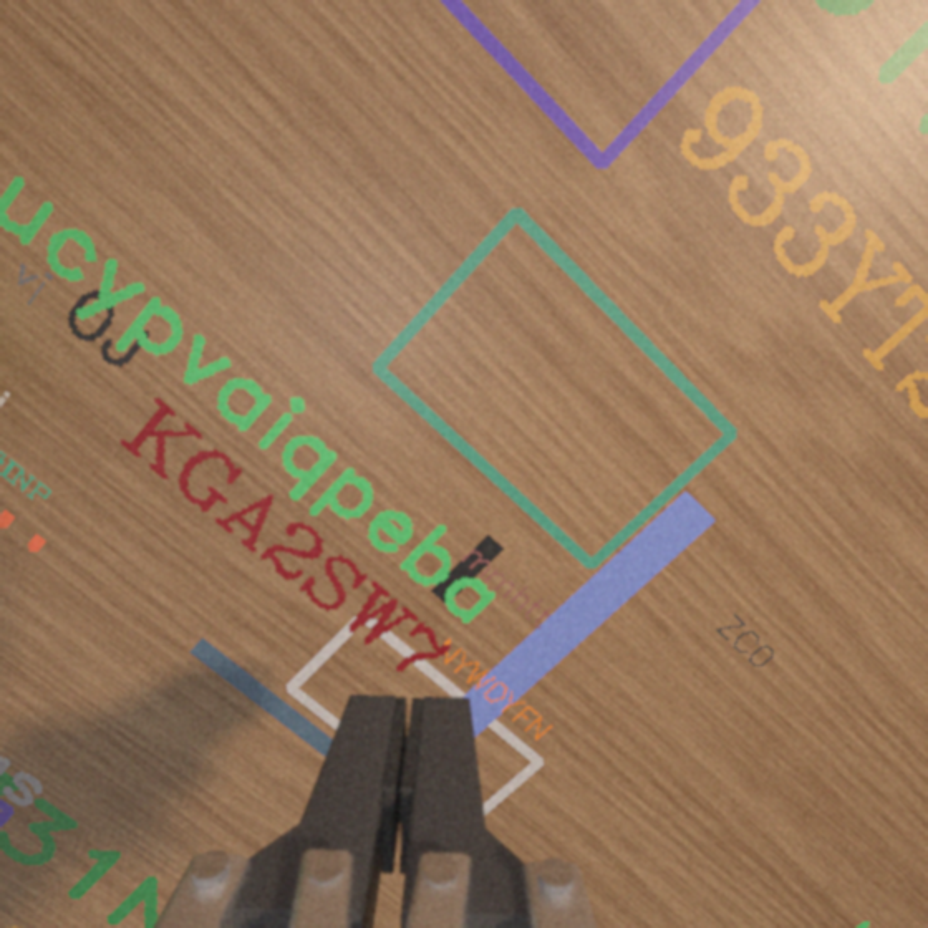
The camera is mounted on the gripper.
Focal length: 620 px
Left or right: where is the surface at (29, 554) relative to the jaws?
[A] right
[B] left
B
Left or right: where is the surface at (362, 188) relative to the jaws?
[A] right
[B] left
B
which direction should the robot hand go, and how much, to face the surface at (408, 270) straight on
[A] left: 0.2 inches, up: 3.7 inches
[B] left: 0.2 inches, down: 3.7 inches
A
